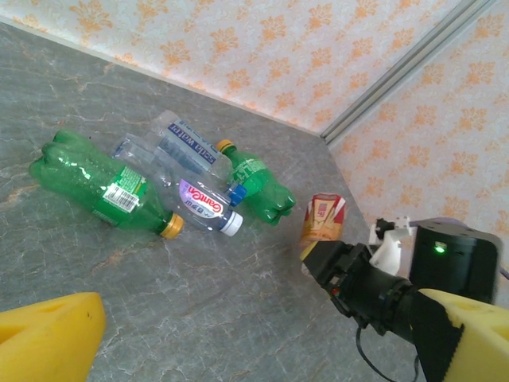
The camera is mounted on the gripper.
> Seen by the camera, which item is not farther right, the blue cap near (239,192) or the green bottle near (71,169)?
the green bottle
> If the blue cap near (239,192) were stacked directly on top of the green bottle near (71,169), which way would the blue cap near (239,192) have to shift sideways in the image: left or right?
left
